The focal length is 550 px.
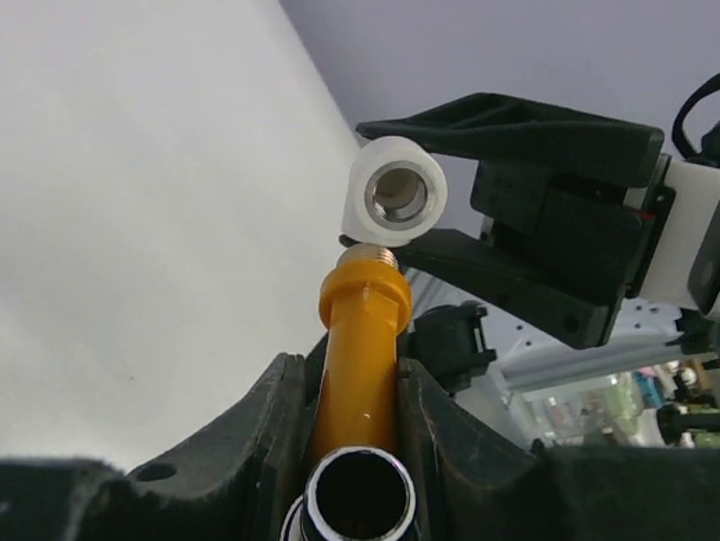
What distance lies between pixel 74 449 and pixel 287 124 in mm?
447

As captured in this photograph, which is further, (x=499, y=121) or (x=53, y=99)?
(x=53, y=99)

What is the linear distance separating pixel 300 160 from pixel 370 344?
22.31 inches

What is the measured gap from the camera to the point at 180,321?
1.502ft

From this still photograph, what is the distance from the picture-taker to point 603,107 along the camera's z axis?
70.7 cm

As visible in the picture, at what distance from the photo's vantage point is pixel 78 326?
38.7 centimetres

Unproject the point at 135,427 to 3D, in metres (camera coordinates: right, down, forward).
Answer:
(-0.165, 0.116, 0.395)

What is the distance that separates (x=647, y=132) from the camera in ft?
0.663

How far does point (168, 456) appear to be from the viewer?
0.077 metres

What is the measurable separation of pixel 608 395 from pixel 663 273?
2.644ft

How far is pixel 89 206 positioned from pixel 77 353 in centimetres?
11.8

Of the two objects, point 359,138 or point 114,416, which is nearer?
point 114,416

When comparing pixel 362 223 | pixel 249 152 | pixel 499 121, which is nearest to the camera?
pixel 362 223

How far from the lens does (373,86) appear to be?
0.816m

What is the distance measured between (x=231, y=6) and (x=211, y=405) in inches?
18.77

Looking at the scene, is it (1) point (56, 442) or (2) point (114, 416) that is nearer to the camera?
(1) point (56, 442)

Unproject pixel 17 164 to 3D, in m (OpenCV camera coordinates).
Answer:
(-0.245, -0.075, 0.390)

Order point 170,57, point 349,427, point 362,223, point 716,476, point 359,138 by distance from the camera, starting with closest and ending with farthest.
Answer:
point 716,476 → point 349,427 → point 362,223 → point 170,57 → point 359,138

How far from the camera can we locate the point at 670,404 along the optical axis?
1386mm

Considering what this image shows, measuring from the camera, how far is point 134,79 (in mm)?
503

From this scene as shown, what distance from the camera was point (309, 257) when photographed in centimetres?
62.6

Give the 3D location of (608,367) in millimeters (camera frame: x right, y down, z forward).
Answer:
(388, 152, 843)

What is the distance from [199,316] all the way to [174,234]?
0.249 feet
